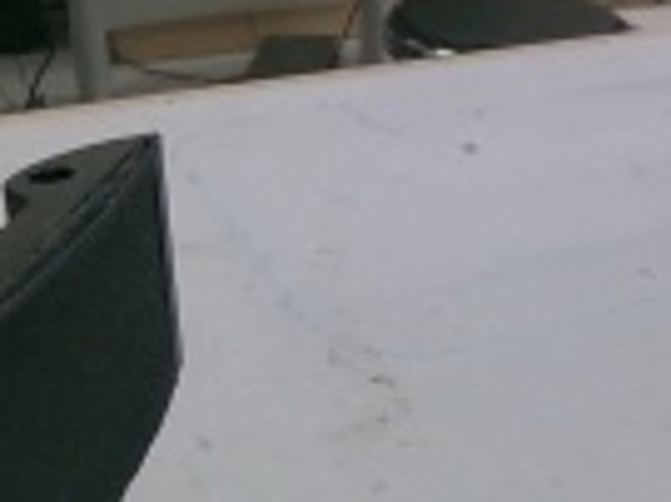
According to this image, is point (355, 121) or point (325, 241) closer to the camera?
point (325, 241)

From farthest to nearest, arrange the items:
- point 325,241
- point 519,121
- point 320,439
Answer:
point 519,121 > point 325,241 > point 320,439

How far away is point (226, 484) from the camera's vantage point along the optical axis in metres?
0.206

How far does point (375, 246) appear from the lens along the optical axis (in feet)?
0.967

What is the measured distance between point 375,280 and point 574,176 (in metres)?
0.097

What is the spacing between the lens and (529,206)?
319mm

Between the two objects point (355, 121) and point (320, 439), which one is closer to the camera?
point (320, 439)

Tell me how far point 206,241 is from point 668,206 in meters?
0.137

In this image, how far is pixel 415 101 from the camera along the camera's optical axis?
407mm

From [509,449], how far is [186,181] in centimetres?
16.0

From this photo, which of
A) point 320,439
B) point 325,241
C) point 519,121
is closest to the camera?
point 320,439

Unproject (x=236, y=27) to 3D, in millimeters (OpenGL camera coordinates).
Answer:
(-176, 408, -1963)

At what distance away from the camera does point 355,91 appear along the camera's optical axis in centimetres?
41.9

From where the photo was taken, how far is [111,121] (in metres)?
0.389

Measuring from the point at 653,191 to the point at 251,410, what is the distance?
0.534ft

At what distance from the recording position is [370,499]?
200 mm

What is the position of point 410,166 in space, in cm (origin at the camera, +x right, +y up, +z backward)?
(2.5, 2.8, -34.8)

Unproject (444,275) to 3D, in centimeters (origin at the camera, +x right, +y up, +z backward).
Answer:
(2.9, -0.6, -27.8)

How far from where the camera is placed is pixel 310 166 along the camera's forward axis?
0.348m

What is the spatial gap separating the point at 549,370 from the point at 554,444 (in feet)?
0.091

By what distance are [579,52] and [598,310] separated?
0.236m

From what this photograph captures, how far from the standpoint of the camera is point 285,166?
348 millimetres
